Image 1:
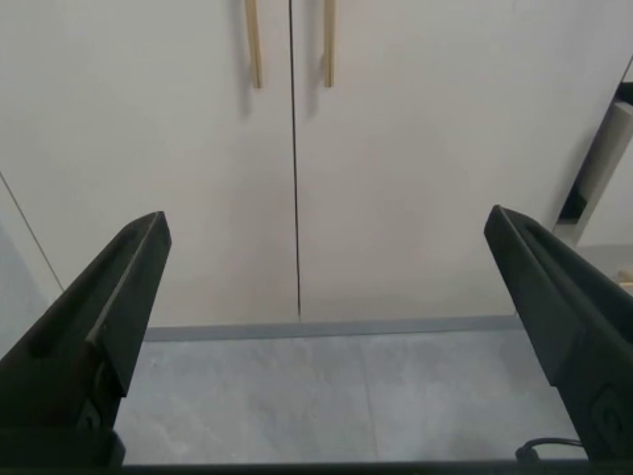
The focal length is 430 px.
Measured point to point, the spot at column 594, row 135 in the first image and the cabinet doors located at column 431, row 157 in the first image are 22 cm apart.
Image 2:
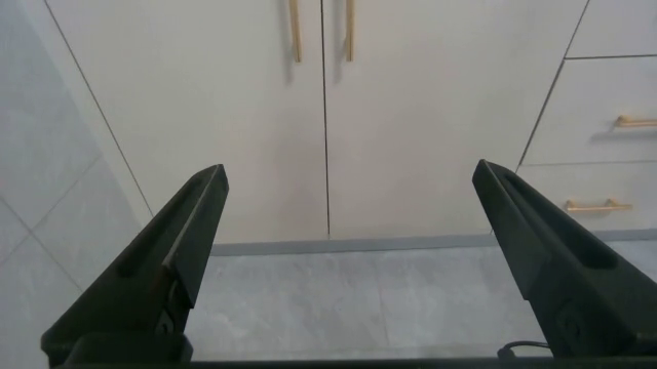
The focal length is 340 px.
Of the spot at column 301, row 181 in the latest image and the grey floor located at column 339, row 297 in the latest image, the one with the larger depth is the grey floor located at column 339, row 297 in the latest image.
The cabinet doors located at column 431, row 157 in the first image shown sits 59 cm from the camera.
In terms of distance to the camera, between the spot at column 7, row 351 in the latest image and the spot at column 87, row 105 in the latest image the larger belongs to the spot at column 87, row 105 in the latest image.
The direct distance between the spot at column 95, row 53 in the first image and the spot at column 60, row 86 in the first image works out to 7 cm.
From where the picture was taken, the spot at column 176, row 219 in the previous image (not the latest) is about 63 cm away.
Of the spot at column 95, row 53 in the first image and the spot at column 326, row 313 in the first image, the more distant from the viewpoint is the spot at column 326, row 313 in the first image.
